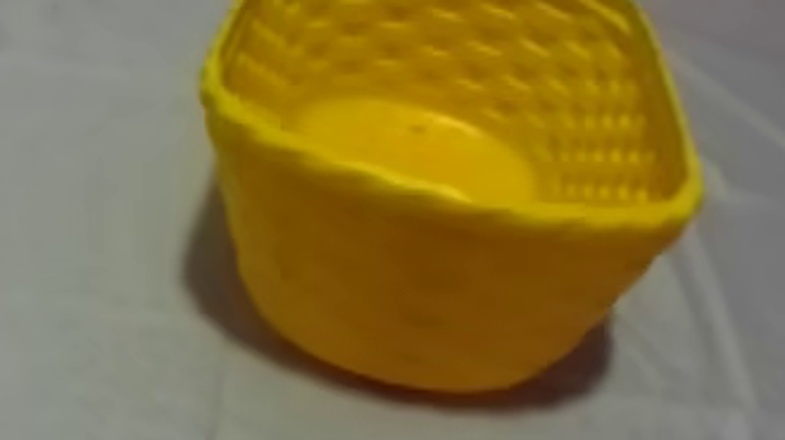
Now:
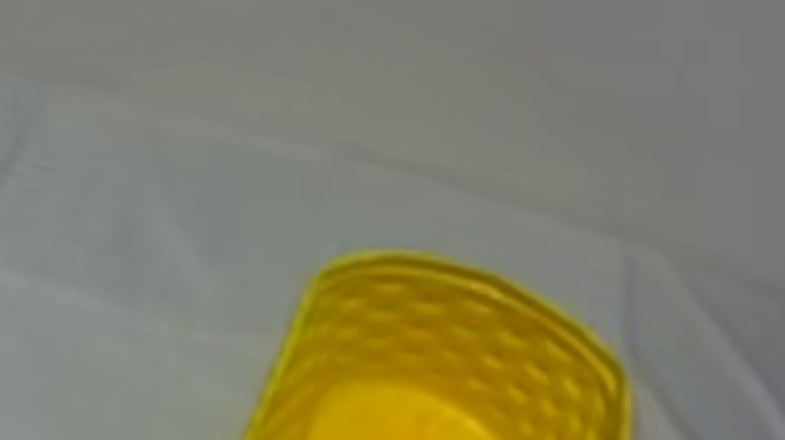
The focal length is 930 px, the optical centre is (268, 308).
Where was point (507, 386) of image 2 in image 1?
[506, 74]
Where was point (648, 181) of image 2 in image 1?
out of view
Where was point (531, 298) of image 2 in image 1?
out of view
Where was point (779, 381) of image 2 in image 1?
[782, 119]
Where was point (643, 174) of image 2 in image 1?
out of view
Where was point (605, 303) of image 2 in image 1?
hidden
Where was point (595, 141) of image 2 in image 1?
out of view
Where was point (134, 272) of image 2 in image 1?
[70, 37]
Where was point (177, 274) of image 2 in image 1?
[117, 36]
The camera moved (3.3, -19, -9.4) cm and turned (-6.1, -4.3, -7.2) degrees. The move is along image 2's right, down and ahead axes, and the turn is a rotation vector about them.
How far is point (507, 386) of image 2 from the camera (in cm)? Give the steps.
Match in image 1: (506, 74)
Lens distortion: too large to triangulate
Estimated depth ≈ 51.4 cm
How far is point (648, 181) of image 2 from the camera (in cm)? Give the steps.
Match in image 1: out of view, so can't triangulate
Estimated depth ≈ 61.8 cm
